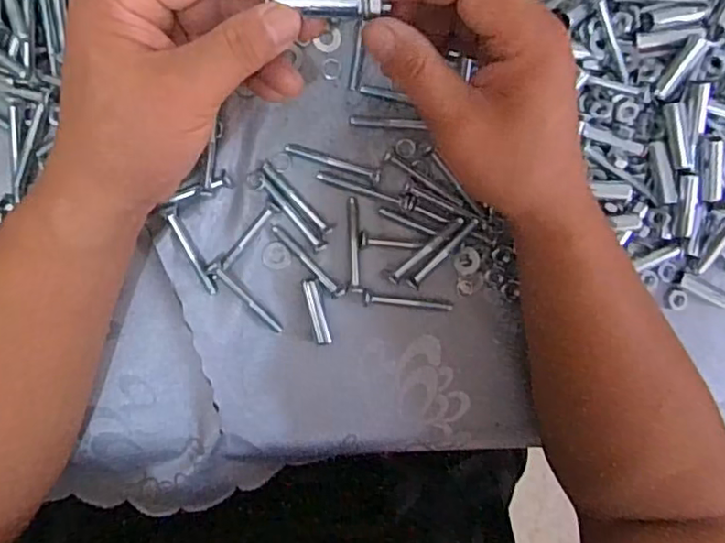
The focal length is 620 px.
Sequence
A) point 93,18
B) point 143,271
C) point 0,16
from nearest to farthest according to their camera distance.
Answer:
point 93,18 → point 0,16 → point 143,271

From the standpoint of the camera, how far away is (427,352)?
1.253ft

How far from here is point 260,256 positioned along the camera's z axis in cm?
36.1

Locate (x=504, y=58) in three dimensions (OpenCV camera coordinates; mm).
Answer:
(61, -91, 261)

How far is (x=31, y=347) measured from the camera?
0.282m

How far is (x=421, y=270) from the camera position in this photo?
370 millimetres

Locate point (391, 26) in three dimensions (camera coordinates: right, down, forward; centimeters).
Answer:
(1.3, -10.8, 26.8)

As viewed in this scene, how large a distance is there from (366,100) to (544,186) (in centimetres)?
13.0

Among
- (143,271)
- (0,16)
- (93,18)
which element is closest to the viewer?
(93,18)

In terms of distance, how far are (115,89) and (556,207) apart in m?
0.199

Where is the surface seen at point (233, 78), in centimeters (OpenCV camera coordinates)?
(-5.4, -8.2, 25.9)

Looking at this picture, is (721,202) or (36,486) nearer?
(36,486)

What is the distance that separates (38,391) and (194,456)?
109 millimetres

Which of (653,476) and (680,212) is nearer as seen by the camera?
(653,476)

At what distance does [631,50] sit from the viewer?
0.363 metres

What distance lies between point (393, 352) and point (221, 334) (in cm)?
10.3

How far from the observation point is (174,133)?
0.839 feet

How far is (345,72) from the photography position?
0.360 meters

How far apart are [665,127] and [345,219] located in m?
0.203

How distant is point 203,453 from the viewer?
0.365 metres

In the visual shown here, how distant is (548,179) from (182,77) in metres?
0.166

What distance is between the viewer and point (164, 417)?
36.4 cm

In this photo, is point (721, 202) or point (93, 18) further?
point (721, 202)
